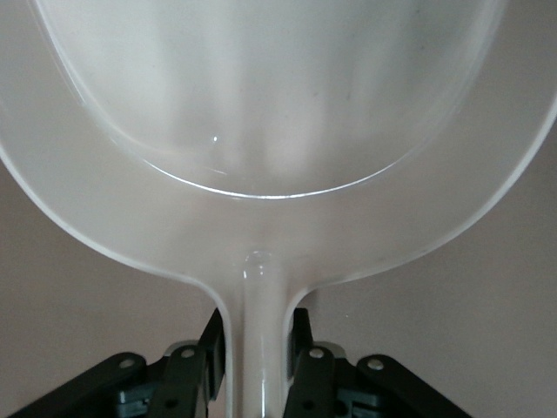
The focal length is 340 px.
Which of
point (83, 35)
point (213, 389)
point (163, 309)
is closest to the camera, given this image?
point (213, 389)

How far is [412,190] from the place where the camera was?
15.4cm

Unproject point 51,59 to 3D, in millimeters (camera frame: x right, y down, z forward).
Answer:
(-106, -71, 154)

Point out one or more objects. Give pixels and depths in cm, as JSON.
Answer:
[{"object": "beige dustpan", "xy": [262, 131], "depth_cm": 17.1}]

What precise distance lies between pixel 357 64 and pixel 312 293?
0.436ft

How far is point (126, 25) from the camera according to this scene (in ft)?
0.51

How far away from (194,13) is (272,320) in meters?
0.14

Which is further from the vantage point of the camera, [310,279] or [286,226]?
[286,226]

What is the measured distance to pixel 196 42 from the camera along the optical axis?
15.6 cm

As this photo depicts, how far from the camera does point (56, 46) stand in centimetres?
15.6

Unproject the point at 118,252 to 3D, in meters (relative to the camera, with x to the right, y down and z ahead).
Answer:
(-0.064, 0.016, 0.133)

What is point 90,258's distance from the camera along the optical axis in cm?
21.0

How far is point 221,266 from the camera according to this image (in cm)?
14.8

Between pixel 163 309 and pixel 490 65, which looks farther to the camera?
pixel 163 309

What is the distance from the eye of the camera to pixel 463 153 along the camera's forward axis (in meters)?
0.14

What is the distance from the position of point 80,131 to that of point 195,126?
2.09 inches

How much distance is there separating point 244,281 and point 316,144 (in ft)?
0.25

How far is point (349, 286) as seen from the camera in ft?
0.68
